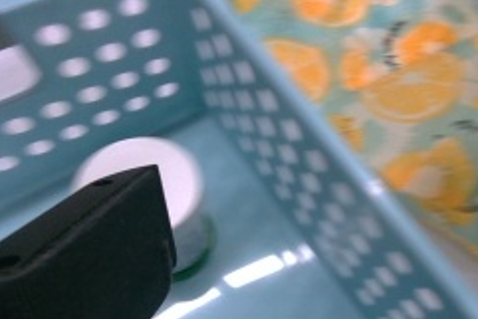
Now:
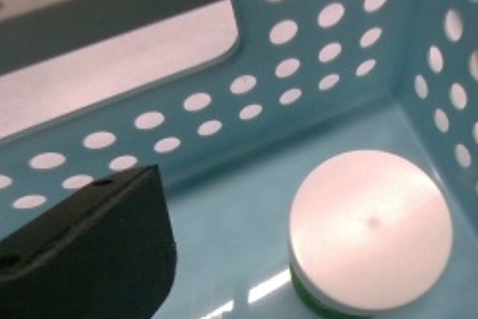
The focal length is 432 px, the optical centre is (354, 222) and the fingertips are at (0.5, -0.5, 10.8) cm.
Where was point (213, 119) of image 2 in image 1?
[40, 140]
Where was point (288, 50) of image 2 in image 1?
[84, 81]
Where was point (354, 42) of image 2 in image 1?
[142, 71]
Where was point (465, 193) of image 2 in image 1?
[265, 175]
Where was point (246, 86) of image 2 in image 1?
[60, 110]
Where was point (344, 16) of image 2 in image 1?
[122, 52]
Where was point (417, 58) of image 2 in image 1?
[201, 78]
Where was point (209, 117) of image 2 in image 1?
[35, 138]
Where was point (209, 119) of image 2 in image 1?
[36, 140]
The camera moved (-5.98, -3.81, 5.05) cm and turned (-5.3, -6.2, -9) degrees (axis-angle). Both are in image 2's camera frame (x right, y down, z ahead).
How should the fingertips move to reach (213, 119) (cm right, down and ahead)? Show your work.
In image 1: (40, 140)
Lens distortion: small
With the camera's turn undone = (40, 140) rotated by (5.3, 6.2, 9) degrees = (118, 62)
Parallax in x = 118 - 213 = -95 px
Pixels from centre = 118 - 354 = -236 px
Depth = (focal length * move right - pixels from centre * move ahead) / parallax = (432 * (-5.98) - (-236) * 5.05) / (-95) = (-2583.36 - (-1191.8)) / (-95) = -1391.56 / (-95) = 14.6 cm
Right of the camera = (x - centre x) * depth / focal length = (213 - 354) * 14.6 / 432 = -4.8 cm
Down from the camera = (y - centre y) * depth / focal length = (119 - 222) * 14.6 / 432 = -3.5 cm
Offset = (right, down, depth) - fingertips = (-4.8, -3.5, 14.6) - (0.5, -0.5, 10.8) = (-5.3, -3.0, 3.8) cm
If I closed now, would that point be between the fingertips? no
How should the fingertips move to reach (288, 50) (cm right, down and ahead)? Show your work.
In image 1: (84, 81)
Lens distortion: small
With the camera's turn undone = (84, 81) rotated by (5.3, 6.2, 9) degrees = (163, 8)
Parallax in x = 163 - 288 = -125 px
Pixels from centre = 163 - 354 = -191 px
Depth = (focal length * move right - pixels from centre * move ahead) / parallax = (432 * (-5.98) - (-191) * 5.05) / (-125) = (-2583.36 - (-964.55)) / (-125) = -1618.81 / (-125) = 13.0 cm
Right of the camera = (x - centre x) * depth / focal length = (288 - 354) * 13.0 / 432 = -2.0 cm
Down from the camera = (y - centre y) * depth / focal length = (50 - 222) * 13.0 / 432 = -5.2 cm
Offset = (right, down, depth) - fingertips = (-2.0, -5.2, 13.0) - (0.5, -0.5, 10.8) = (-2.5, -4.7, 2.2) cm
If I closed now, would that point be between the fingertips? no
